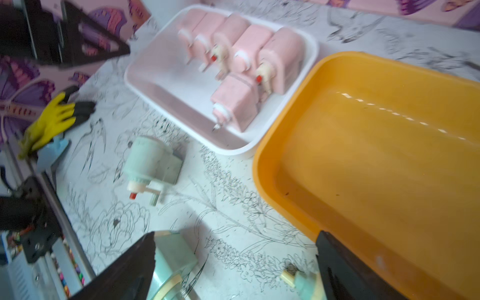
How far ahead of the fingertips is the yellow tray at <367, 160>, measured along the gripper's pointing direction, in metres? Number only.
0.162
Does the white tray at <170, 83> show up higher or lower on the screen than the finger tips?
higher
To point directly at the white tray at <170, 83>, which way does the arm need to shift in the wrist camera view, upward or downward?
up
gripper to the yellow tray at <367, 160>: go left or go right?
right
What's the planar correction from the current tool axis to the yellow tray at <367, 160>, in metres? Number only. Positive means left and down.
-0.200, 0.045
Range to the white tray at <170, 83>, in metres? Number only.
0.433
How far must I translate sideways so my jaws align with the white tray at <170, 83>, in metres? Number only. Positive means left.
0.171
